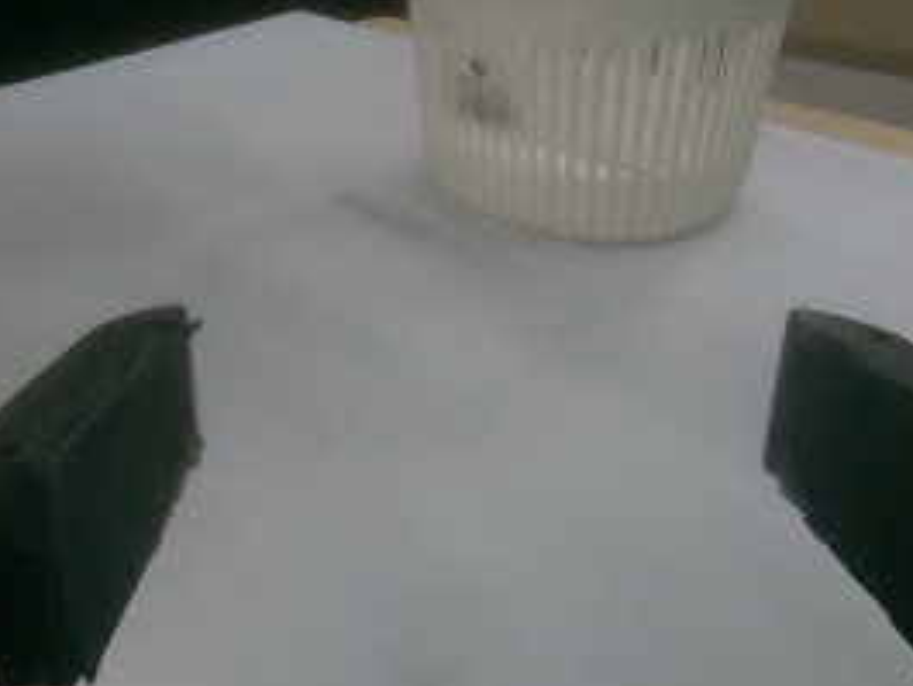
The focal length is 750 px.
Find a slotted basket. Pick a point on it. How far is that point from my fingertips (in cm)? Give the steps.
Where the fingertips would meet: pixel (470, 354), depth ≈ 11.2 cm
Slotted basket: pixel (597, 74), depth ≈ 26.6 cm
Forward = object depth − fingertip depth = 26.6 − 11.2 = 15.4 cm
Right of the fingertips ≈ 5.8 cm
Down from the fingertips ≈ -8.8 cm
Distance = √(forward² + right² + down²) = √(15.4² + 5.8² + (-8.8)²) = 18.7 cm
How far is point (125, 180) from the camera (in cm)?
37.4
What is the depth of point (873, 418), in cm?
8.0
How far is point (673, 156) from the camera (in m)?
0.282
